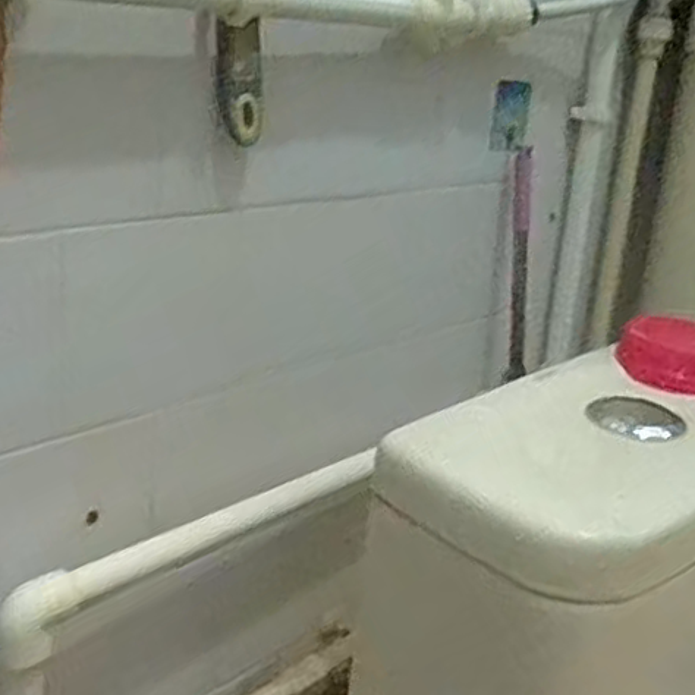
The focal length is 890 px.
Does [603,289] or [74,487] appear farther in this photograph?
[603,289]

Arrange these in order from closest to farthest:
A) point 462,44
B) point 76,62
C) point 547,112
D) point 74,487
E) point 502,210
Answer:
point 76,62
point 74,487
point 462,44
point 502,210
point 547,112

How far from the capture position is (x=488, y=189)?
901mm

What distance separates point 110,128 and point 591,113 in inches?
23.22

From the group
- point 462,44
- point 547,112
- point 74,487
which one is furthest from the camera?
point 547,112

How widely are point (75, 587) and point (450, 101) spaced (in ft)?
1.77

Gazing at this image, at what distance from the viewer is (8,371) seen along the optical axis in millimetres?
602

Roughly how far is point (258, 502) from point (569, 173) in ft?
1.93

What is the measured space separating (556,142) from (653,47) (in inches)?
6.26

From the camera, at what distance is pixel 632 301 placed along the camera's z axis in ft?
3.68

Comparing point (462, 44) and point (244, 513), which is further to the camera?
point (462, 44)

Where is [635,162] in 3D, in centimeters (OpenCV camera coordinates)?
(34.4, -22.1, 104.7)

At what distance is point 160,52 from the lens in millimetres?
605

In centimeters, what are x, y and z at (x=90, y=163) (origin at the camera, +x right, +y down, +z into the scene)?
(-18.3, -13.1, 62.5)

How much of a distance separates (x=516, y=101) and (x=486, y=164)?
0.247 feet

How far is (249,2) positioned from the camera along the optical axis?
57.7 cm

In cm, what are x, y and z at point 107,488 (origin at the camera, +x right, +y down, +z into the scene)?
(-18.3, 10.7, 68.7)

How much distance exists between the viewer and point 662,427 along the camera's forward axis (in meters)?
0.63

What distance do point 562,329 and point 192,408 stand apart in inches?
19.25

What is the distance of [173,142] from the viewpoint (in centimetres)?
63.3

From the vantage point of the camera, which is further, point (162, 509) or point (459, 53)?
point (459, 53)

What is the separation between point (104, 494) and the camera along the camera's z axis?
686 mm

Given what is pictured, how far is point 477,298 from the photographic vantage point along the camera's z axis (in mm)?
939
